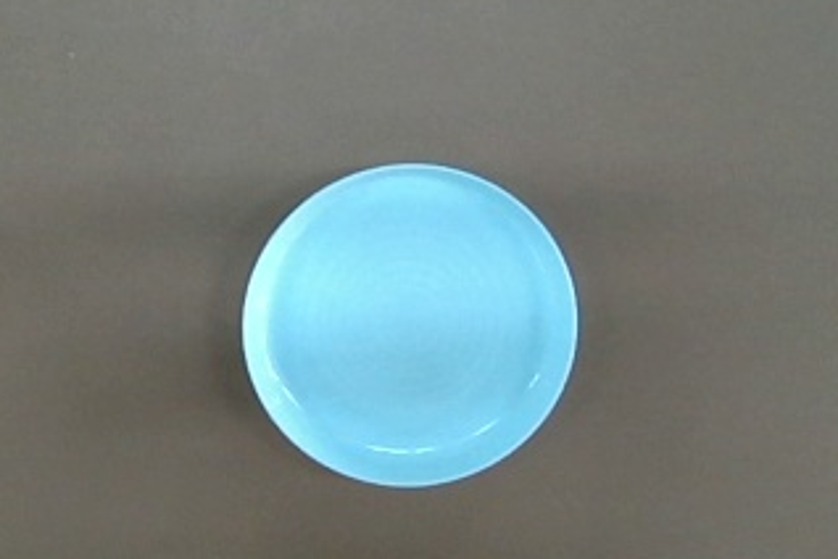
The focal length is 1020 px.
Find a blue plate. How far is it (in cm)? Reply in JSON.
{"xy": [412, 309], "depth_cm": 57.9}
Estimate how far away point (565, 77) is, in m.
0.558
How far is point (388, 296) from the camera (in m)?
0.577
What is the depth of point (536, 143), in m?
0.565
